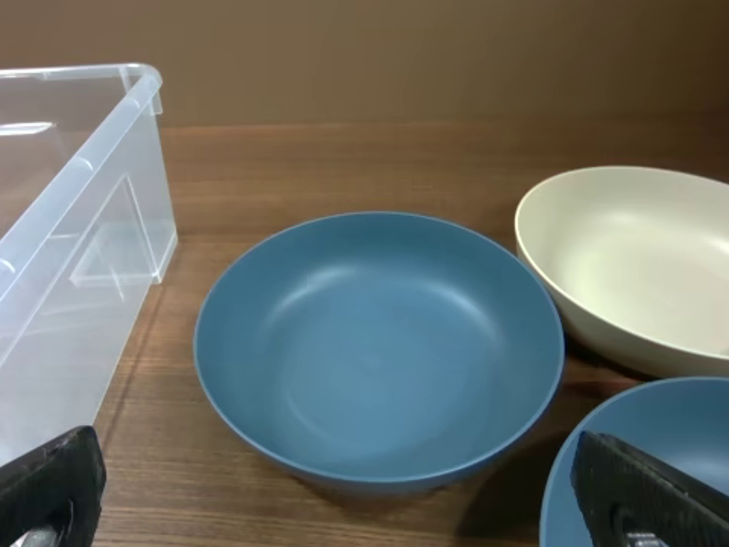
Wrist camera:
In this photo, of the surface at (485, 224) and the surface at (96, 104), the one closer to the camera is the surface at (96, 104).
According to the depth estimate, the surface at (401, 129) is 0.571 metres from the camera.
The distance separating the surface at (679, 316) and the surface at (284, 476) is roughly 0.276 metres.
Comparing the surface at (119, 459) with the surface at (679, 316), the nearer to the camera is the surface at (119, 459).
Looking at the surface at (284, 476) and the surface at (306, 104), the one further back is the surface at (306, 104).
